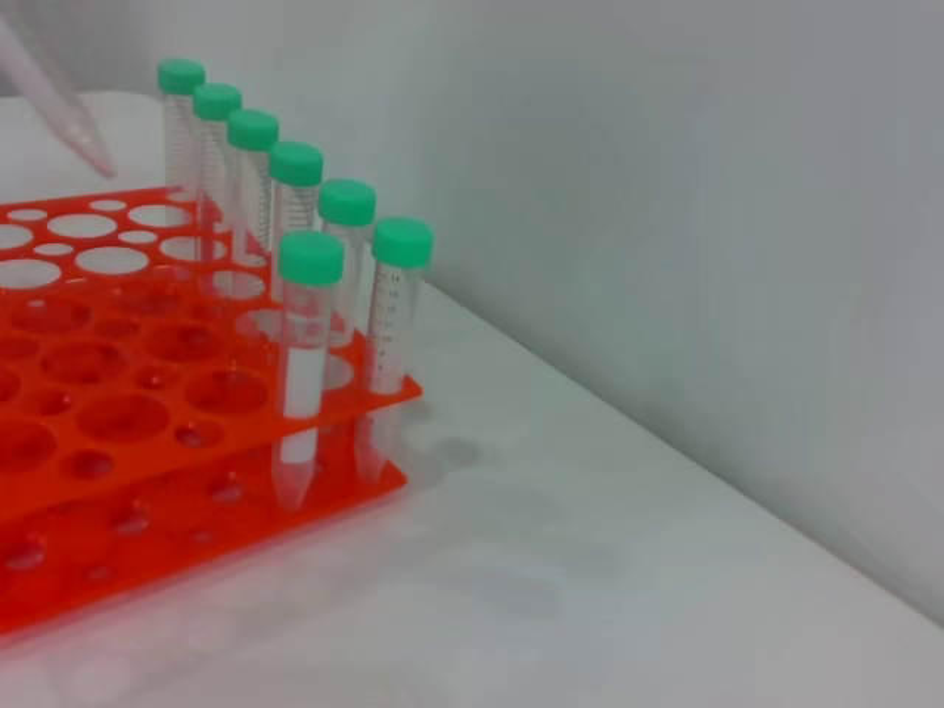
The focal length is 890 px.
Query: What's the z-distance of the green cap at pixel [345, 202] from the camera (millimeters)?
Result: Around 325mm
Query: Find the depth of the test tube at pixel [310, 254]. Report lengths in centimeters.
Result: Around 28.4cm
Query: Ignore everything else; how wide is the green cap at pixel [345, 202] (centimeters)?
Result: Around 2.0cm
